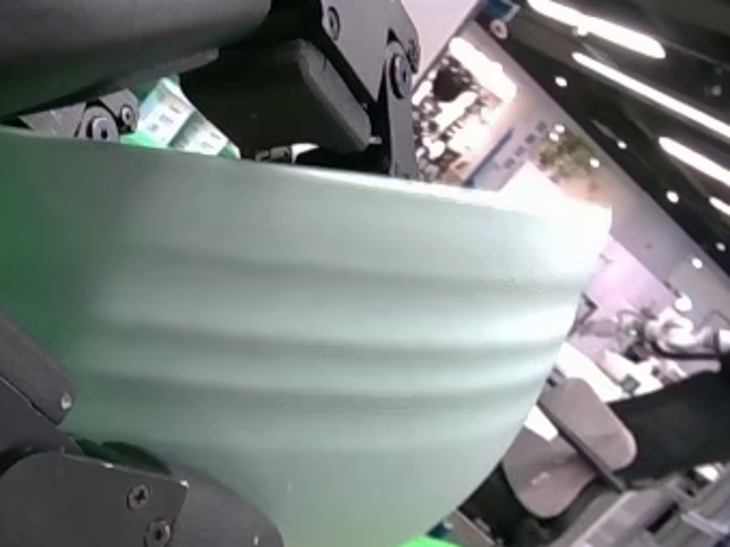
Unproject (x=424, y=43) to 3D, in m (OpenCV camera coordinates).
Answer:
(0.086, -0.344, 1.270)

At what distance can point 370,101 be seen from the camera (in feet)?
0.494

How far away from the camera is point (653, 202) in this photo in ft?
20.032

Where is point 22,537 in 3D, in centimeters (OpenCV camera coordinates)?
(-4.2, 3.3, 10.2)

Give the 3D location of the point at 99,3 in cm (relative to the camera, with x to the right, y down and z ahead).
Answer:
(-2.5, -2.6, 7.9)

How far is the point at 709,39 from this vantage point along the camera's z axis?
5.435 meters

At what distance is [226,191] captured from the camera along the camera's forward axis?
0.119 meters

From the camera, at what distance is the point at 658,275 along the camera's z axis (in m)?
6.083

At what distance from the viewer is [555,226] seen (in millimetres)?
143

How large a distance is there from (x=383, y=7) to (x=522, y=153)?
20.680 feet

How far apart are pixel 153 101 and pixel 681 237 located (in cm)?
569.3

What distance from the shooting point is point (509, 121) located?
6299mm

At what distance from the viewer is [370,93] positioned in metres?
0.148

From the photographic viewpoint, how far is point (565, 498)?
1870 millimetres

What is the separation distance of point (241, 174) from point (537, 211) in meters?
0.050
